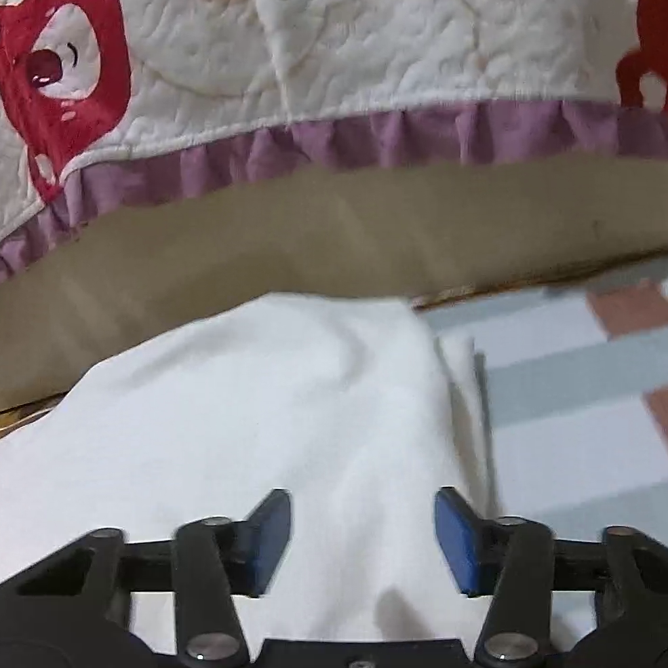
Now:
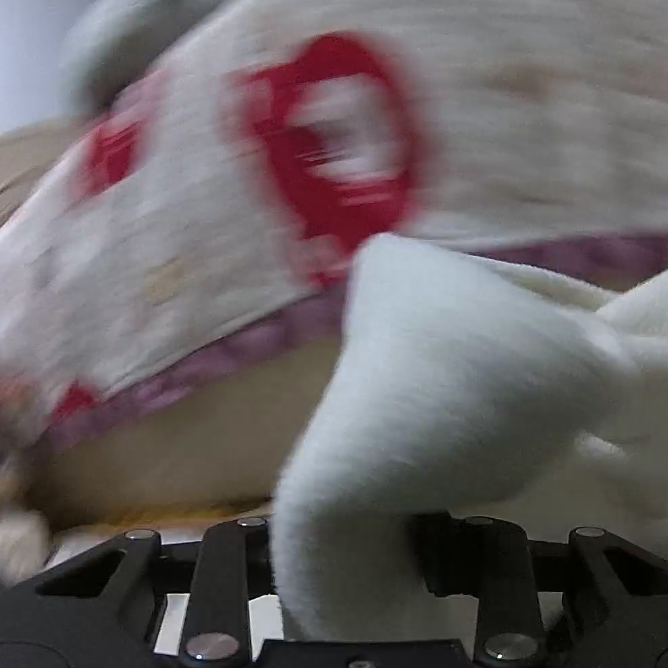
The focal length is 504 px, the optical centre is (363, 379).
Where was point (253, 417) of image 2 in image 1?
[20, 326]
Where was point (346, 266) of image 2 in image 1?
[61, 178]
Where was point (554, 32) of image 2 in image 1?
out of view
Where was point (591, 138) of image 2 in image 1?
[277, 28]
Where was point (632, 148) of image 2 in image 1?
[321, 33]
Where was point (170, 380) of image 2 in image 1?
out of view
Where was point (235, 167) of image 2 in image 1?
out of view
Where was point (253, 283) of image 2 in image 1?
[1, 201]
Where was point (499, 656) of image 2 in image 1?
on the gripper
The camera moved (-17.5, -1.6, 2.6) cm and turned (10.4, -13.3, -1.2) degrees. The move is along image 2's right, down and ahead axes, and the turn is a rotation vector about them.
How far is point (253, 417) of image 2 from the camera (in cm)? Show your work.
In image 1: (20, 326)
Lens distortion: too large to triangulate
Depth ≈ 61.2 cm
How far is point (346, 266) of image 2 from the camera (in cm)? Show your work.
In image 1: (61, 178)
Lens distortion: too large to triangulate
Depth ≈ 46.3 cm
